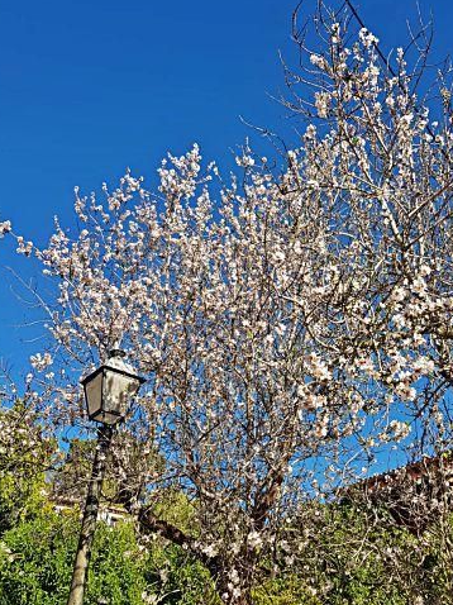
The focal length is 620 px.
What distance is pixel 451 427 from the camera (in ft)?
16.1

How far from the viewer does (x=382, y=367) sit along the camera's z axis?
387 cm

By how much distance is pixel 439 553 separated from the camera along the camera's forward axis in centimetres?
473

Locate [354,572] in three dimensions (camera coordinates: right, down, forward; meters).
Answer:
(1.36, 2.86, 6.40)

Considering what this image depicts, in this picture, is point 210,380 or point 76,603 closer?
point 76,603

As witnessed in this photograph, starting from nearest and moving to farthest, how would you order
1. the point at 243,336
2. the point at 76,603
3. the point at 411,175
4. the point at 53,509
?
the point at 76,603, the point at 411,175, the point at 243,336, the point at 53,509

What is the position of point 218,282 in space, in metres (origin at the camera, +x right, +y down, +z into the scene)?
(-0.09, -0.21, 6.66)

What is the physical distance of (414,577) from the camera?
4771 mm

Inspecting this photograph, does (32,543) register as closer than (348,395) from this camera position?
No

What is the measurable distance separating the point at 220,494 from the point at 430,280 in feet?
8.10

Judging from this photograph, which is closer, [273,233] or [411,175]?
[411,175]

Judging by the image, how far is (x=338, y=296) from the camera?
13.9 feet

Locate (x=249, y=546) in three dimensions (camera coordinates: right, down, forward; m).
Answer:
(0.19, 1.96, 4.89)

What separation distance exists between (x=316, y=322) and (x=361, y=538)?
1879 mm

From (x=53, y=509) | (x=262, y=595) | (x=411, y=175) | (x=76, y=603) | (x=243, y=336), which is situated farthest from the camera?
(x=53, y=509)

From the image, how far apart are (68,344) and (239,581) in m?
3.24

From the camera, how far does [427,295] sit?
13.0ft

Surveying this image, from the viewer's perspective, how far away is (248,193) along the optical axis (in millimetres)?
7077

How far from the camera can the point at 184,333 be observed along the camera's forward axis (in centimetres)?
639

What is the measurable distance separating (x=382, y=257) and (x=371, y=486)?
328 cm

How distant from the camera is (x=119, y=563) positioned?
859 cm

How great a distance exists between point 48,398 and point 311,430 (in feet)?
10.1

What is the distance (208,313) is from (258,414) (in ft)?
4.02
